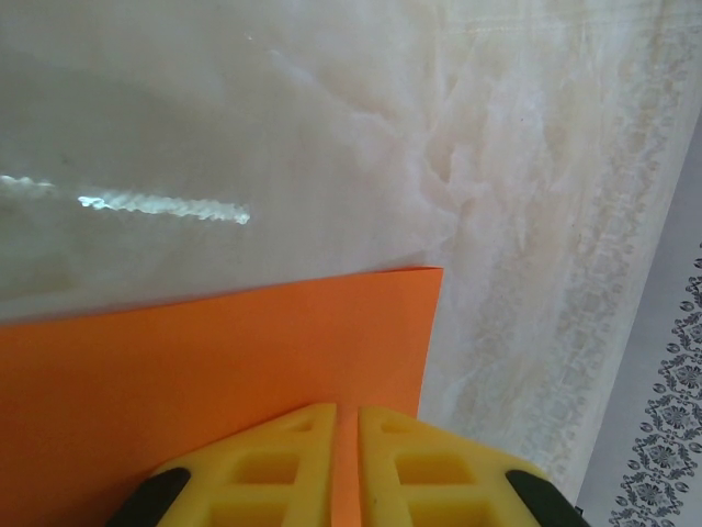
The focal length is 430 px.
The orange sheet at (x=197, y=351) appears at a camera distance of 65 mm.
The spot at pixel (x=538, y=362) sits 224 mm from the camera.
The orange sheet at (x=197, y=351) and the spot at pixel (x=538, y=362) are 205 mm apart.
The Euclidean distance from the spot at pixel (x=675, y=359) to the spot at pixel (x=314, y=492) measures 693 mm.
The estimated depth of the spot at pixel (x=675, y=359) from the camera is 576 mm.
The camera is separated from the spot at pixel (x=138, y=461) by 63 mm.
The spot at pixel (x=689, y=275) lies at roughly 564 mm from the camera.
